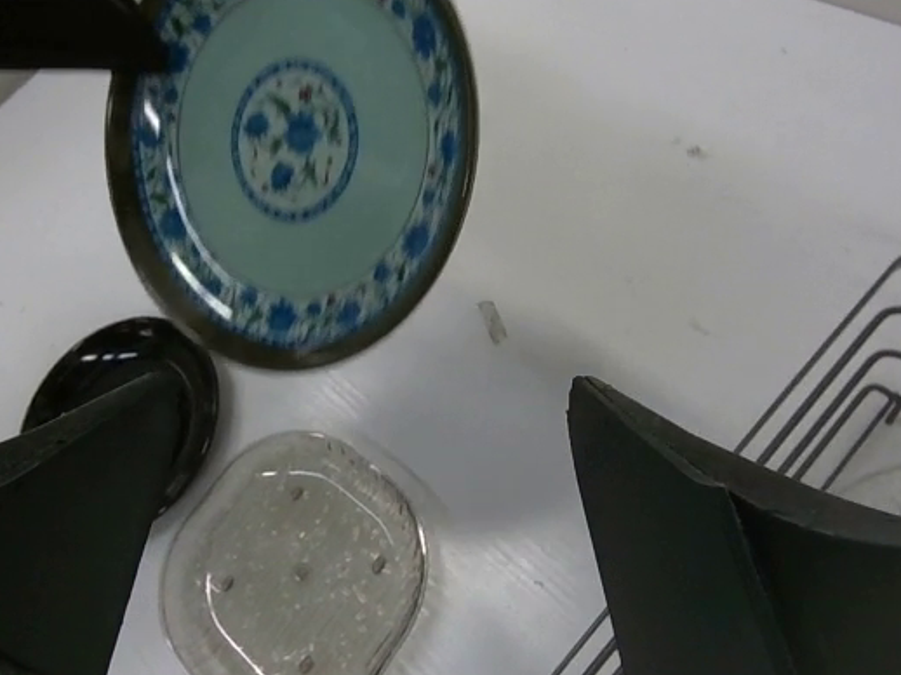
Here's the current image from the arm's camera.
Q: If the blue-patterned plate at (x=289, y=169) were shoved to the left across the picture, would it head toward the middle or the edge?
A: The edge.
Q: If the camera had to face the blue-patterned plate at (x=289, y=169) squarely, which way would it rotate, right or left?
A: Left.
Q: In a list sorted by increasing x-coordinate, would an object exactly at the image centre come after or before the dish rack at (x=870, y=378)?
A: Before.
